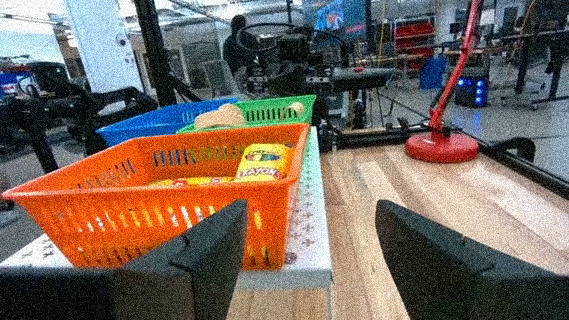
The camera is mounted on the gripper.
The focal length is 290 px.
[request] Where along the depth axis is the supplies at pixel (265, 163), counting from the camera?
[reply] 20.0 cm
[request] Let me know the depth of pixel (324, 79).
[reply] 54.4 cm
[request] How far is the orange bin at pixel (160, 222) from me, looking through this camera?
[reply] 14.8 cm
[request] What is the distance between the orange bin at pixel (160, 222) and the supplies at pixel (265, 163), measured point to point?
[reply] 7.9 cm
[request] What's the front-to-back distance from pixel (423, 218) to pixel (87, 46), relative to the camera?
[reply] 371.1 cm
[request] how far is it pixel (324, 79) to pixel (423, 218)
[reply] 49.0 cm
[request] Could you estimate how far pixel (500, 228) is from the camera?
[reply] 38.1 cm
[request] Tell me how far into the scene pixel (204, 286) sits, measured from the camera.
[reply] 6.6 cm
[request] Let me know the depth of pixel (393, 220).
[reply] 9.1 cm
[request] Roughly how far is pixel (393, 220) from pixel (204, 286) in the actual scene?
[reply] 5.9 cm
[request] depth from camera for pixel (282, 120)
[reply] 32.5 cm
